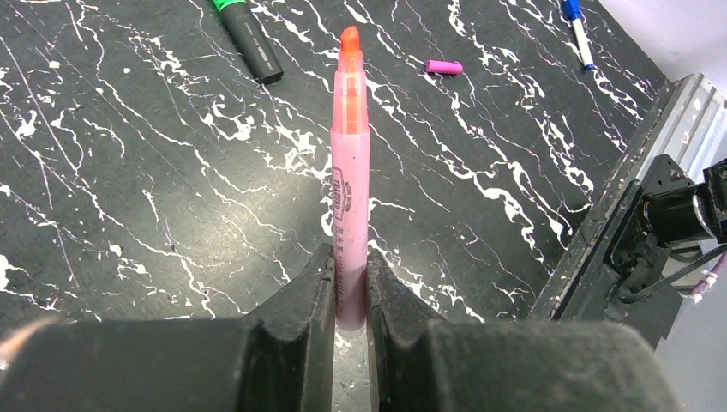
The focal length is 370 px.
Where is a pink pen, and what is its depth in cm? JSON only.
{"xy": [349, 129], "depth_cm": 9.7}
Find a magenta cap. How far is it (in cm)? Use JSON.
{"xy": [450, 68], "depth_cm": 39.9}
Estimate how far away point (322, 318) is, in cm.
8.4
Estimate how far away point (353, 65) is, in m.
0.090
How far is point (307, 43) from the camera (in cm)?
36.0
